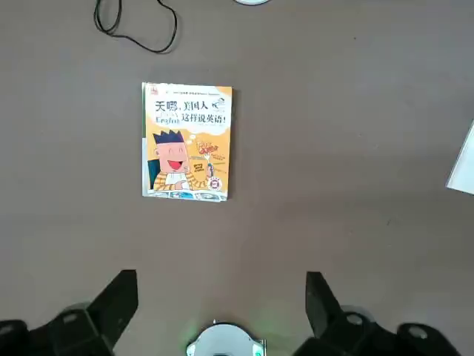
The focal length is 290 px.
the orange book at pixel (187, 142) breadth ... 0.183 meters
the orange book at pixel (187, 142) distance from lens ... 0.597 meters
